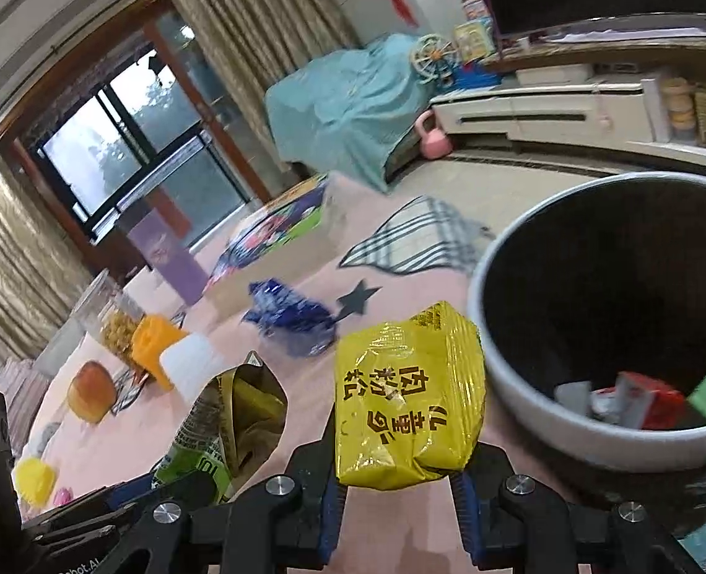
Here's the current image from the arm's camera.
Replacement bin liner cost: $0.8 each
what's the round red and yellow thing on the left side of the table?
an apple
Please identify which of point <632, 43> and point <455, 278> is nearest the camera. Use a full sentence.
For point <632, 43> versus point <455, 278>, closer to the camera is point <455, 278>.
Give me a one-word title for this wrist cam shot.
Tidying
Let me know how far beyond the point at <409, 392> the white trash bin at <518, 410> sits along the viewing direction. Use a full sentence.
The depth gap between the point at <409, 392> and the farther white trash bin at <518, 410> is 5.5 centimetres.
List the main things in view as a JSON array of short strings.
["yellow packet", "gripper", "open green packet", "bin", "apple", "blue crumpled wrapper", "purple box", "checked cloth", "pink kettlebell", "curtains", "window"]
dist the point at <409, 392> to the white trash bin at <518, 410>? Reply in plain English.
Straight-line distance, the point at <409, 392> to the white trash bin at <518, 410>: 8.1 centimetres.
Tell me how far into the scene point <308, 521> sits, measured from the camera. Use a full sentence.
Point <308, 521> appears at a camera distance of 6.6 centimetres.
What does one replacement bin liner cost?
Each replacement bin liner costs $0.8.
